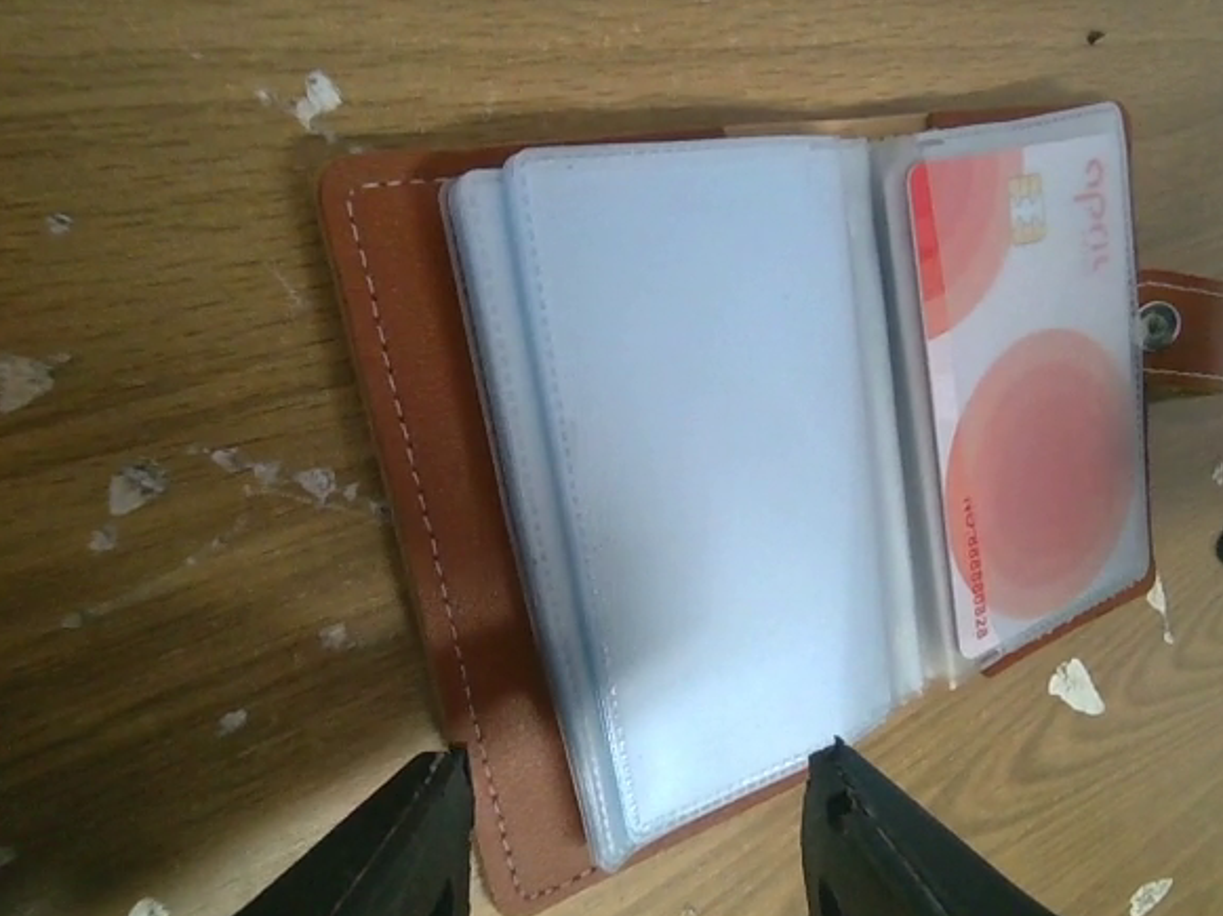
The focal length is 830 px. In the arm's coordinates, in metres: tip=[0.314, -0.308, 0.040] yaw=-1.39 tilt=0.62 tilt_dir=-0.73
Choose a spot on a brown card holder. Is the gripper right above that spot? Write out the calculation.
Brown card holder: pixel (377, 196)
Where the gripper would land: (568, 750)
Gap right in the image ≈ -0.022 m
Gap up in the image ≈ 0.071 m
Image right, in the arm's axes = (cos(yaw), sin(yaw)) = (cos(-1.39), sin(-1.39)) = (0.180, -0.984)
Image up, in the arm's axes = (-sin(yaw), cos(yaw)) = (0.984, 0.180)
Move = gap right × image right + gap up × image up = -0.022 × (0.180, -0.984) + 0.071 × (0.984, 0.180) = (0.066, 0.034) m
New position = tip + move = (0.314, -0.308) + (0.066, 0.034) = (0.380, -0.274) m
Length of the move = √(0.066² + 0.034²) = 0.074 m
Lined up (within 0.02 m)? 0.074 ≥ 0.02, so no
